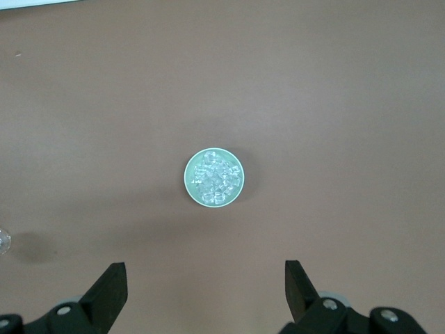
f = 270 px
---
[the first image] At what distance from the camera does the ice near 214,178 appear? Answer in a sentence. Its depth is about 0.619 m.
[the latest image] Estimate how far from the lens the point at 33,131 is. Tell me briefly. 0.646 m.
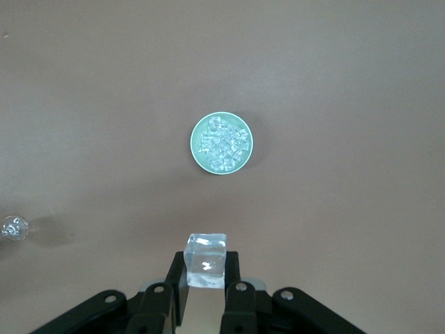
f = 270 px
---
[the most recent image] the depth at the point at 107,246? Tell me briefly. Roughly 0.680 m.
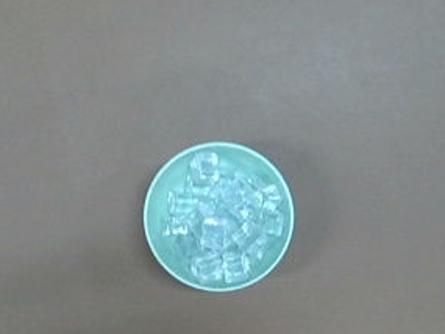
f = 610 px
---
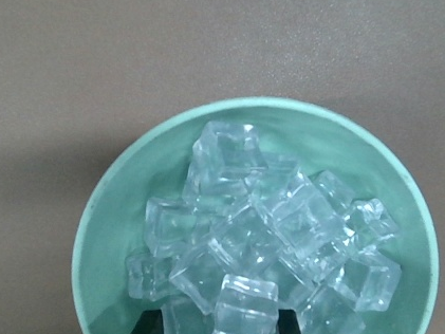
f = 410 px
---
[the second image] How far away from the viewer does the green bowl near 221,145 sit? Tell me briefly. About 0.594 m from the camera.
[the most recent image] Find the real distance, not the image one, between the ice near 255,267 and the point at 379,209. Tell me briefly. About 0.055 m apart.
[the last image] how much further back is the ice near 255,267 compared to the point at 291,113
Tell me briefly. Estimated 0.023 m.
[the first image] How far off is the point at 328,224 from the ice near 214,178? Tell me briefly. About 0.306 m, straight-line.
